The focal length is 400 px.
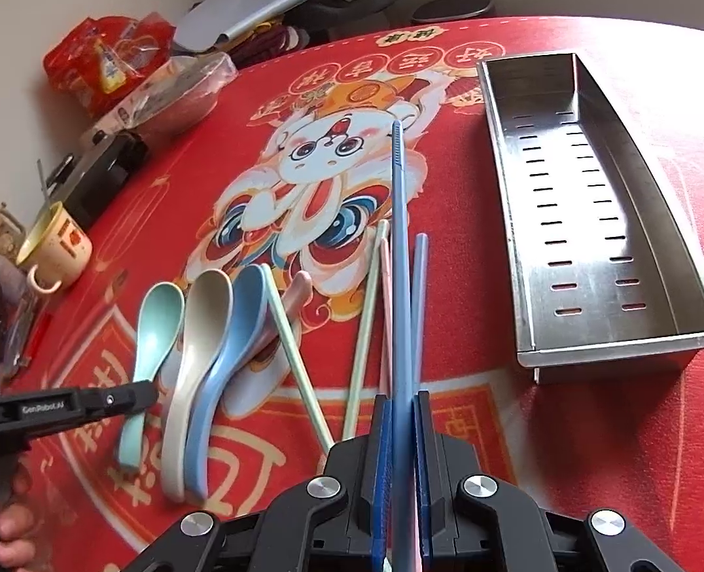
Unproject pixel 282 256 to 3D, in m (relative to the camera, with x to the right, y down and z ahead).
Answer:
(-0.052, -0.022, 0.296)

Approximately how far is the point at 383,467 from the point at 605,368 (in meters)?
0.125

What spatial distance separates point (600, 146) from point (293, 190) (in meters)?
0.252

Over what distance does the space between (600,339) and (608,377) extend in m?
0.021

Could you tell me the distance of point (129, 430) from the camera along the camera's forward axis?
9.35 inches

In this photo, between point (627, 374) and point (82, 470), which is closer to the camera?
point (627, 374)

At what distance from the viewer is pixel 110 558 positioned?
0.661 ft

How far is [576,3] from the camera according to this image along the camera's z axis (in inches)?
32.58

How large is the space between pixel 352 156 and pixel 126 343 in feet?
0.847

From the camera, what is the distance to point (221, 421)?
232mm

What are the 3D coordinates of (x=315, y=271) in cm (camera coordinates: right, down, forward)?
(-2.5, -1.0, 27.4)

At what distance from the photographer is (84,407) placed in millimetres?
189

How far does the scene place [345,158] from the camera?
1.128ft

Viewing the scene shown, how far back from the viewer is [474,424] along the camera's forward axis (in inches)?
6.89

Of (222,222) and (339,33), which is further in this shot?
(339,33)

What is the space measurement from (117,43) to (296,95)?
20.85 inches

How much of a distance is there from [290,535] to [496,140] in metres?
0.233

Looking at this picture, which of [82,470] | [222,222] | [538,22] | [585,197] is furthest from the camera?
[538,22]

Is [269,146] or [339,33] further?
[339,33]

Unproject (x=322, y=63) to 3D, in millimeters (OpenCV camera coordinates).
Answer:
(-51, -325, 528)

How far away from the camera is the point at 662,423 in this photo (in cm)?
13.5

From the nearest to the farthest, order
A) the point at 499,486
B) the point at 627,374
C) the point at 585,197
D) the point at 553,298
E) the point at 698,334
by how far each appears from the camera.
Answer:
the point at 499,486 → the point at 698,334 → the point at 627,374 → the point at 553,298 → the point at 585,197

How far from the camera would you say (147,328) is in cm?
29.1
